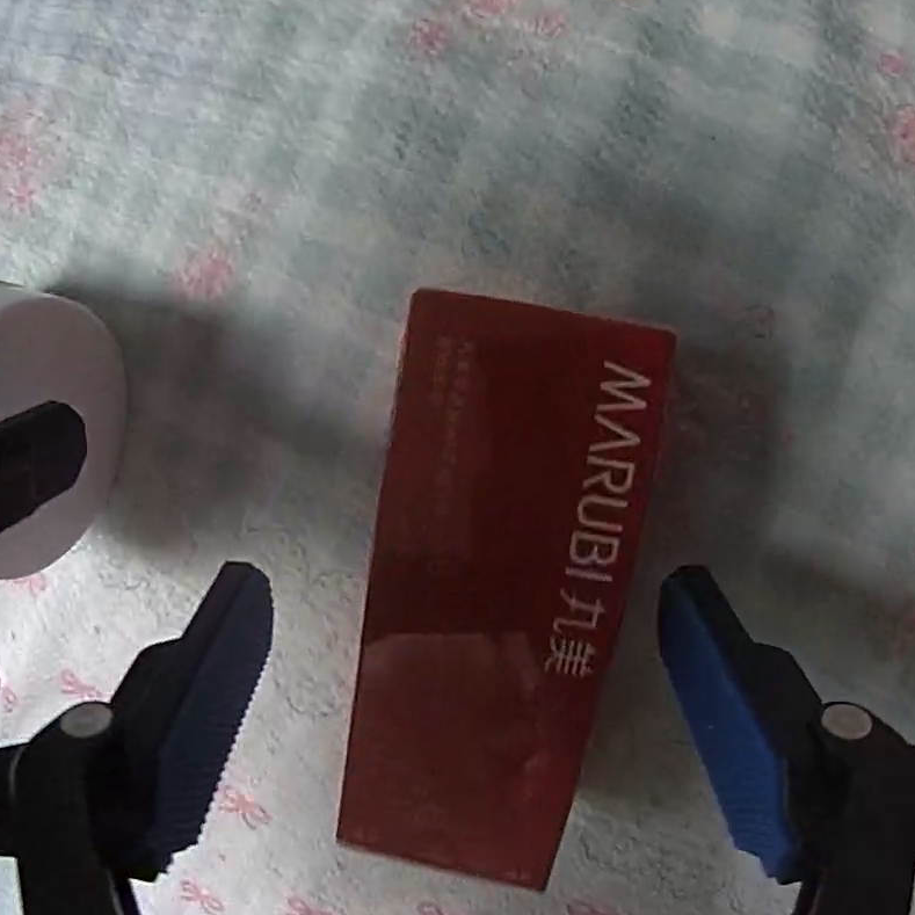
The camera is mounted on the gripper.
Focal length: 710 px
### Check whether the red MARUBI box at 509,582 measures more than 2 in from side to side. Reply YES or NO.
NO.

